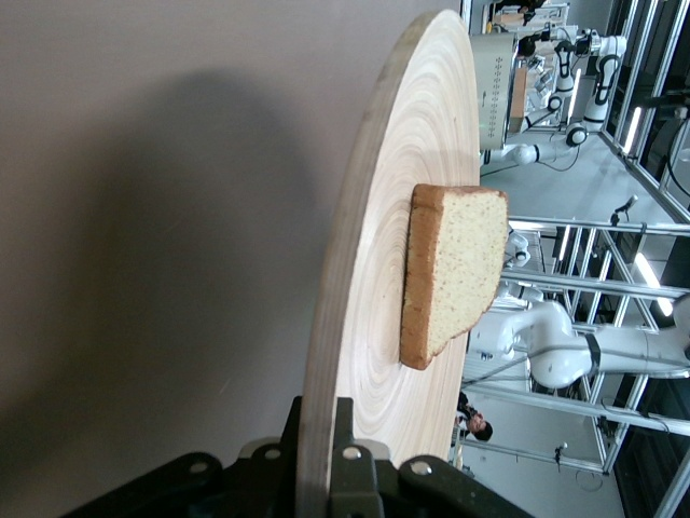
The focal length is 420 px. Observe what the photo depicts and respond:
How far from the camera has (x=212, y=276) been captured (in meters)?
0.249

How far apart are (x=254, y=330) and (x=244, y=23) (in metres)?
0.202

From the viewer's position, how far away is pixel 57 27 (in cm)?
14.7

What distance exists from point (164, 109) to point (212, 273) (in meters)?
0.094

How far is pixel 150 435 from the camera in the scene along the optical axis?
0.212 meters

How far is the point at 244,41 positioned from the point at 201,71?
0.166 ft

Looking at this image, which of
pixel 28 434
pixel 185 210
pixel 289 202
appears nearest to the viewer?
pixel 28 434

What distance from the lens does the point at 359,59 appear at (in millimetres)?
463

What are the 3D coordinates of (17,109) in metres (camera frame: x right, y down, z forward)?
(-0.110, -0.051, 0.138)

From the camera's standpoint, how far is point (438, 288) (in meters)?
0.222

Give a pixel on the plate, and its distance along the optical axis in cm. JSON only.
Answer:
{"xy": [367, 324], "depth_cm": 18.3}

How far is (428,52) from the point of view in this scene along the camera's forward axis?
18.4cm

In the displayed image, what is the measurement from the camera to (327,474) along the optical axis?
0.104 m

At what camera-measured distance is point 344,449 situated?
0.395 feet

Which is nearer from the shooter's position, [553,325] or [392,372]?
[392,372]

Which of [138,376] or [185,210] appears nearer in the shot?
[138,376]

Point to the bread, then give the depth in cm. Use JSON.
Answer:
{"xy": [447, 270], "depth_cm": 22.4}

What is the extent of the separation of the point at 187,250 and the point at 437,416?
20.9 cm

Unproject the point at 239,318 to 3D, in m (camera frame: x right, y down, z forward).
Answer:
(-0.074, 0.037, 0.283)
